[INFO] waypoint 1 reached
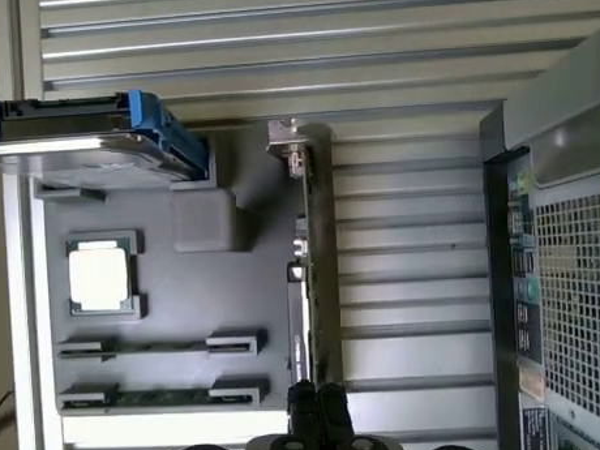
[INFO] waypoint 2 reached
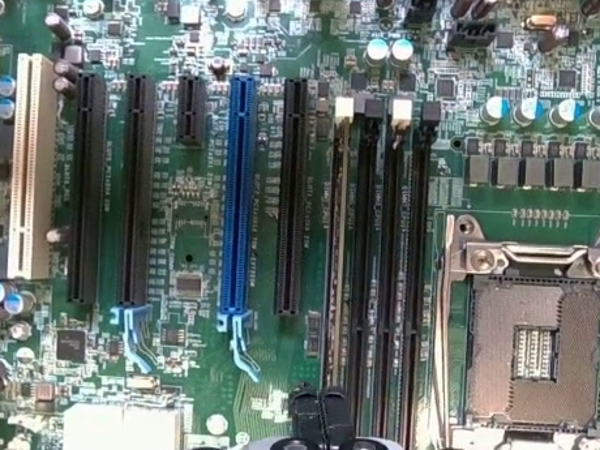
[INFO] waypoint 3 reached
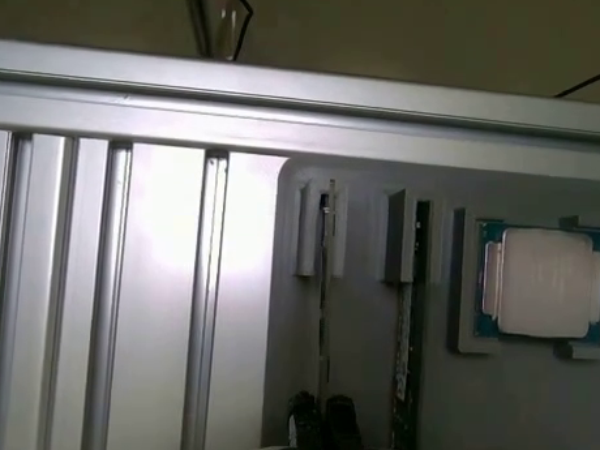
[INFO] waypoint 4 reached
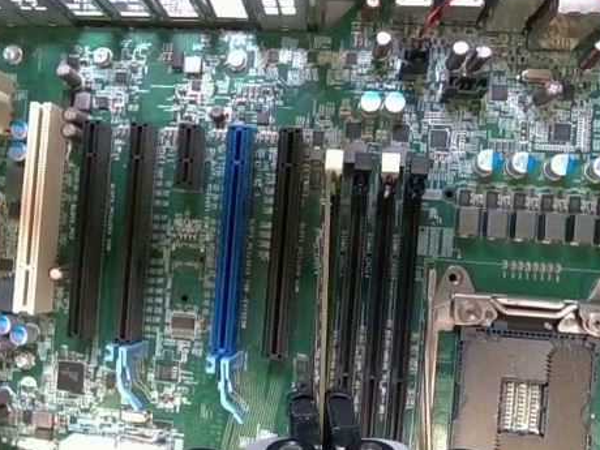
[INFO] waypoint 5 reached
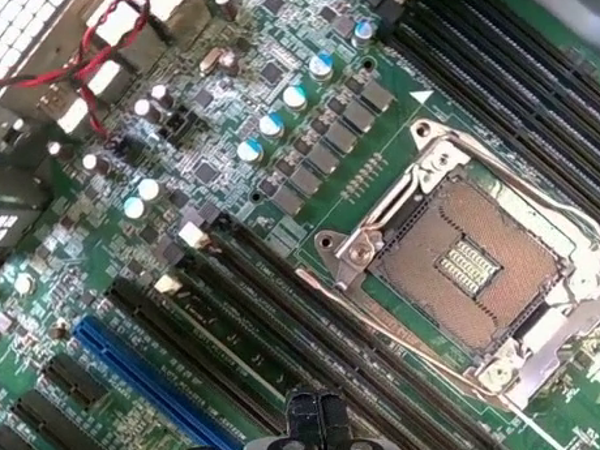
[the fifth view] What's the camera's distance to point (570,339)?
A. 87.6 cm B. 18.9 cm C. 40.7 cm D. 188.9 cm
B. 18.9 cm
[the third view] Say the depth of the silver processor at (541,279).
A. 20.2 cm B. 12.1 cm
A. 20.2 cm
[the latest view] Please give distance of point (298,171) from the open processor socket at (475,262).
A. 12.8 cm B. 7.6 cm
B. 7.6 cm
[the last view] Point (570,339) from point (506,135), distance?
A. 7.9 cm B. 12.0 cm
A. 7.9 cm
